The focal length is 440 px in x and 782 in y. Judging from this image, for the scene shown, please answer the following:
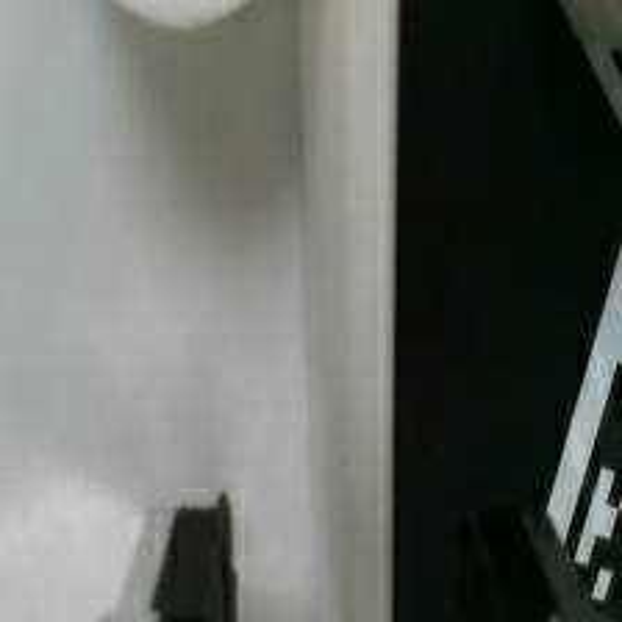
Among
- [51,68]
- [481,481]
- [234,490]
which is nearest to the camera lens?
[51,68]

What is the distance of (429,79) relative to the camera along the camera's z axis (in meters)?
0.091

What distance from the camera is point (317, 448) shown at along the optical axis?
9.1cm

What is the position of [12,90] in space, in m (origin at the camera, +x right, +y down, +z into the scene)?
(-0.046, -0.018, 0.066)

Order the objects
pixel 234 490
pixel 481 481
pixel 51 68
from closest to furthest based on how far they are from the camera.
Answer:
pixel 51 68
pixel 234 490
pixel 481 481

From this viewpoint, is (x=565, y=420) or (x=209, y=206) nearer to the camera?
(x=209, y=206)

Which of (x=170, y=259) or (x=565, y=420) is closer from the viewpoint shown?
(x=170, y=259)

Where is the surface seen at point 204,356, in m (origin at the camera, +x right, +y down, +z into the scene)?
(-0.021, 0.005, 0.082)

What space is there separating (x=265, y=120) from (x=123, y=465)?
0.044 metres

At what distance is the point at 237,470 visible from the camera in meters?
0.088

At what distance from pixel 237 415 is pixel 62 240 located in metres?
0.035

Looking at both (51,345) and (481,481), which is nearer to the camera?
(51,345)

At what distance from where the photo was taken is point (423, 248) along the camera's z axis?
0.098 meters

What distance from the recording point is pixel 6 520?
0.254 ft

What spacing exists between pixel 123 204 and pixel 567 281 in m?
0.104

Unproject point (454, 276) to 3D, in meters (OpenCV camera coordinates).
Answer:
(0.032, -0.004, 0.101)

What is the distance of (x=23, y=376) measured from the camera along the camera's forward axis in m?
0.074

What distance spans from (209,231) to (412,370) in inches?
1.99

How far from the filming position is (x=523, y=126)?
0.100 meters

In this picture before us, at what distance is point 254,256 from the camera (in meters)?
0.081

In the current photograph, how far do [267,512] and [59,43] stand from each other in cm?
6.1

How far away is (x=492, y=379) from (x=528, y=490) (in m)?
0.026

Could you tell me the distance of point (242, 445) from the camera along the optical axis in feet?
0.288
